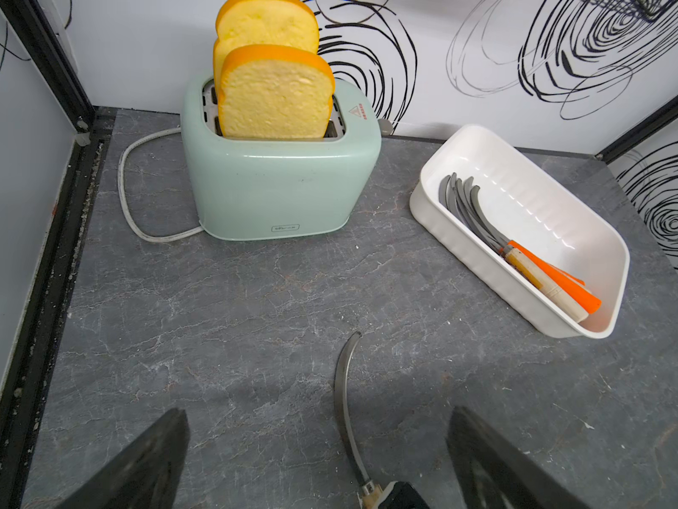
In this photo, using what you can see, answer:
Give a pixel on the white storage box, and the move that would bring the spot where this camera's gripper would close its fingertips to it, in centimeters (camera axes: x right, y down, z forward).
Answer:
(529,212), offset (38.8, -13.0, 51.2)

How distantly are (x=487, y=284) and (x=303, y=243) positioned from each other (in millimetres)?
312

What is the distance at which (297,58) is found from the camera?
0.226 metres

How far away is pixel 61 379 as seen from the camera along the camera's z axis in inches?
11.01

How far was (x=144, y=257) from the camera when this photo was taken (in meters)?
0.357

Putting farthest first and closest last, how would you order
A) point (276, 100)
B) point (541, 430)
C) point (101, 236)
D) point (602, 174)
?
point (602, 174)
point (541, 430)
point (101, 236)
point (276, 100)

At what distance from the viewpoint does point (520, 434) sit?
1.346 ft

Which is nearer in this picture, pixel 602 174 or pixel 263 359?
pixel 263 359

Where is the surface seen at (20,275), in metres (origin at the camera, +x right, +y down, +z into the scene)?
(-0.405, 0.025, 0.330)

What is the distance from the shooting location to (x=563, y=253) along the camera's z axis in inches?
23.16

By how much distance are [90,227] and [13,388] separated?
19.1 centimetres

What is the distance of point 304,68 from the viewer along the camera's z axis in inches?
9.17

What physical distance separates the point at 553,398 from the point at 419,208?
0.332m

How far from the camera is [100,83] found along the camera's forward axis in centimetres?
43.2

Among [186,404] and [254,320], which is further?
[254,320]

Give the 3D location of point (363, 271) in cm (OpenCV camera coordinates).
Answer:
(3.5, 2.5, 44.6)

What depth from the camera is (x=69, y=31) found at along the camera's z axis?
0.378 metres

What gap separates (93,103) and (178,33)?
19.3 centimetres
